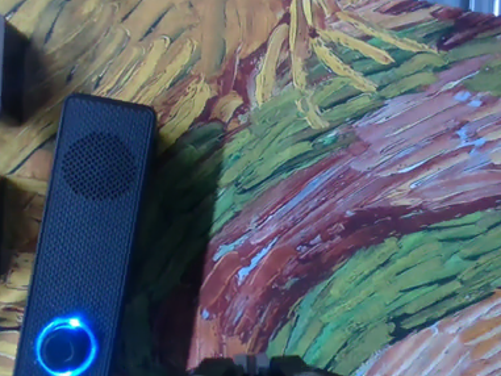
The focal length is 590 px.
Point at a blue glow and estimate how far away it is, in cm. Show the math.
Location: (67, 322)
Endpoints: (45, 326), (87, 368)
Apparent size = sqrt((87 - 45)^2 + (368 - 326)^2) = 59 px
True size: about 3.6 cm
Depth = focal length * true size / apparent size = 590 * 3.6 / 59 = 36.0 cm
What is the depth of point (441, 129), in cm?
42.6
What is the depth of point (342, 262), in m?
0.42
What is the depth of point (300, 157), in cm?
42.4
